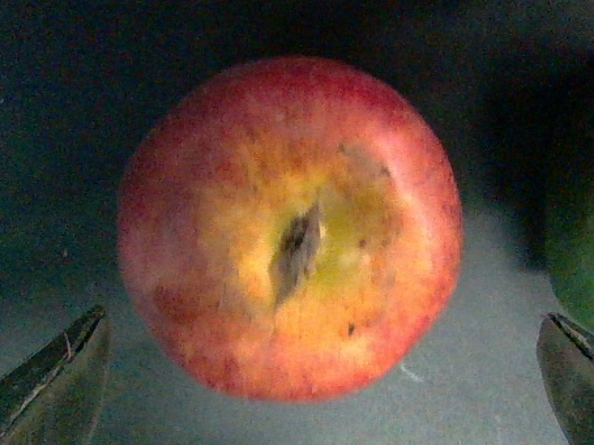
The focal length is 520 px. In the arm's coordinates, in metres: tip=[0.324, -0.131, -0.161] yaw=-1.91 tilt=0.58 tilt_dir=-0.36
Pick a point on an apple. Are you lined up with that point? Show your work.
Apple: at (290, 225)
Spot straight below the gripper: (321, 329)
Offset right in the image ~ -0.007 m
Offset up in the image ~ 0.019 m
Image right, in the arm's axes = (cos(yaw), sin(yaw)) = (cos(-1.91), sin(-1.91)) = (-0.333, -0.943)
Image up, in the arm's axes = (-sin(yaw), cos(yaw)) = (0.943, -0.333)
Move = offset right * image right + offset up * image up = -0.007 * (-0.333, -0.943) + 0.019 * (0.943, -0.333) = (0.020, 0.000) m
New position = tip + move = (0.324, -0.131) + (0.020, 0.000) = (0.344, -0.131) m
Distance to move = sqrt(0.020**2 + 0.000**2) = 0.02000 m
Lined up (within 0.02 m)? 0.02000 >= 0.02, so no
